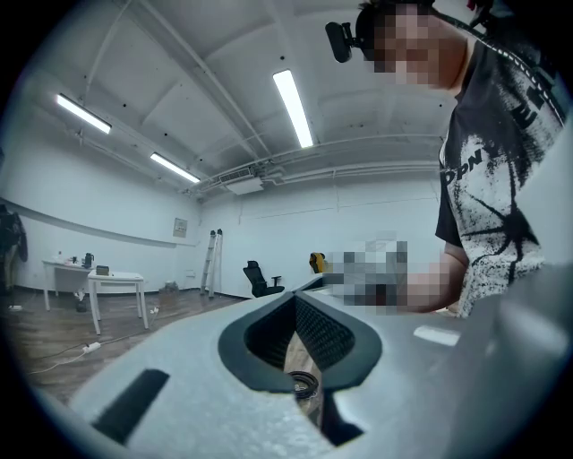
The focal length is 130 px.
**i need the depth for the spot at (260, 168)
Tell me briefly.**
In camera coordinates, the spot at (260, 168) has a depth of 301.2 cm.

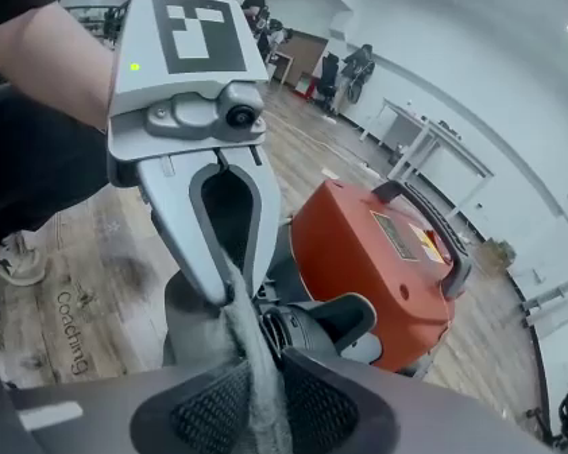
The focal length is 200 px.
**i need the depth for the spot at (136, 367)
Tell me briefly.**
In camera coordinates, the spot at (136, 367) has a depth of 30.8 cm.

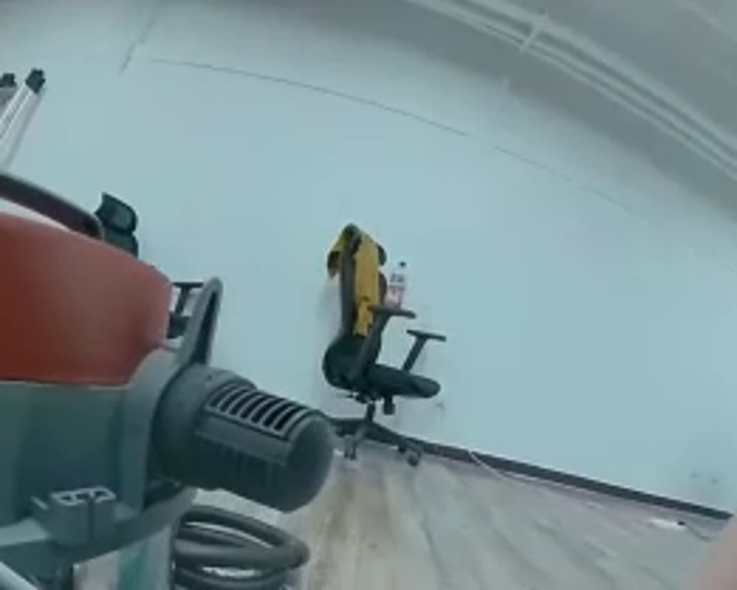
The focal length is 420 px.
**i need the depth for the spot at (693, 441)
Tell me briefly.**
In camera coordinates, the spot at (693, 441) has a depth of 260.2 cm.

